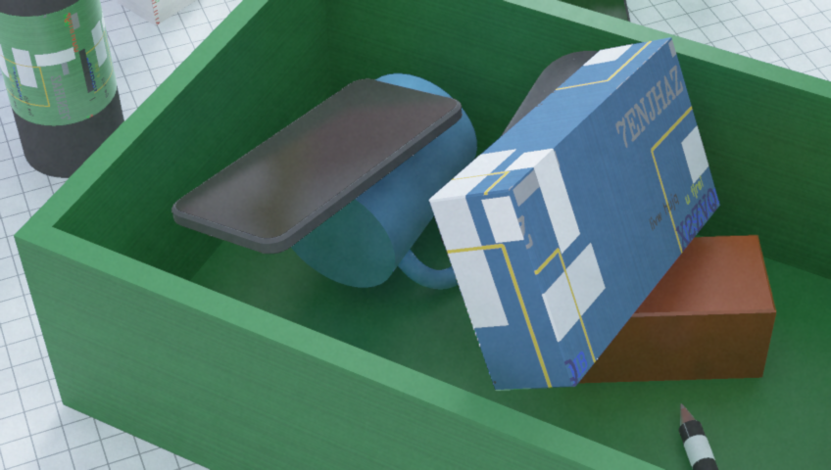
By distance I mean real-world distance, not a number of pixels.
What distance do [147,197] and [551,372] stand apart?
0.238 m

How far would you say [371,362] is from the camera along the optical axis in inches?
25.18

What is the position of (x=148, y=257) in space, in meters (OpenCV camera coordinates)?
(-0.133, 0.011, 0.785)

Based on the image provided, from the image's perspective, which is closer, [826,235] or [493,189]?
[493,189]

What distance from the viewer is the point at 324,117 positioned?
2.562 feet

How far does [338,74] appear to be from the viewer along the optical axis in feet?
2.962

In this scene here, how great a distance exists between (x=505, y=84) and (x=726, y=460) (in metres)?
0.234

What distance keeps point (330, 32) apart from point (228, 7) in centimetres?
14.3

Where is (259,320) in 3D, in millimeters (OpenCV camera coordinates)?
(-65, 36, 657)

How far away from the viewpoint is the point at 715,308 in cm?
74.4

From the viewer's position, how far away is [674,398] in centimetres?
77.1

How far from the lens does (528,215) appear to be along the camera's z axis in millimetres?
615

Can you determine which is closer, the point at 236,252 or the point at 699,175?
the point at 699,175

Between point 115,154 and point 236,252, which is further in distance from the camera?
point 236,252

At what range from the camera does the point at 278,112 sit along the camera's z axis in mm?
862

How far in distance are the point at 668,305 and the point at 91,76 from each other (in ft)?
1.104

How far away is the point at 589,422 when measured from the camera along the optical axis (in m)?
0.762

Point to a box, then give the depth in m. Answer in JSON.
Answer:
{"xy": [577, 215], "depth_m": 0.648}
